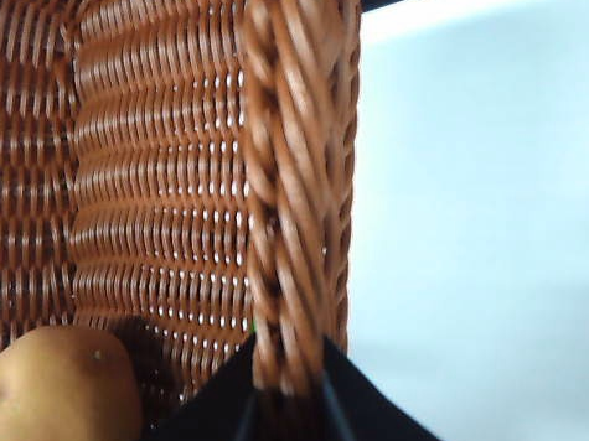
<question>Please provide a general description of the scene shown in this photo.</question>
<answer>The photo shows a close view of a brown woven basket with a thick, braided rim. A rounded, yellowish-brown object resembling a potato is partly visible at the lower left, inside the basket. A pale, plain surface lies to the right, and dark gripper parts appear near the bottom edge.</answer>
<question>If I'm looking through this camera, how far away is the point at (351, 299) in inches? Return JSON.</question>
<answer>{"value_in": 14.5}</answer>
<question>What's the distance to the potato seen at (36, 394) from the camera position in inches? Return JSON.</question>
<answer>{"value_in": 6.9}</answer>
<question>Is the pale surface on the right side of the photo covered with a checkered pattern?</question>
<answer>No, it is plain.</answer>
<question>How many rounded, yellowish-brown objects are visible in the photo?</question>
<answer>There is one rounded, yellowish-brown object visible.</answer>
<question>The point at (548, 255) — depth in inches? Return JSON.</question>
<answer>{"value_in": 12.1}</answer>
